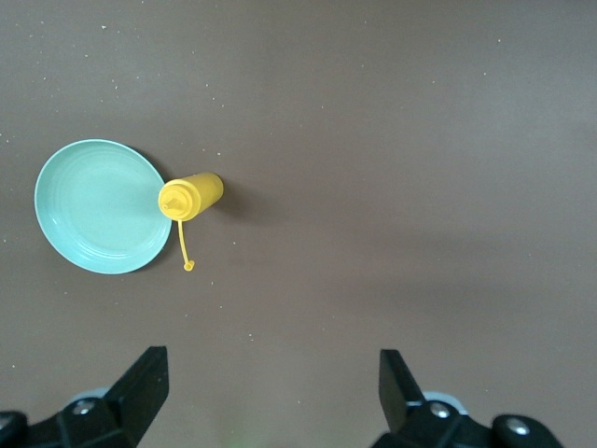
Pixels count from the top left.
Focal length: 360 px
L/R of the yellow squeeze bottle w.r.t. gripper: Left.
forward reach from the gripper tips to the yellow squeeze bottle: 9.6 in.
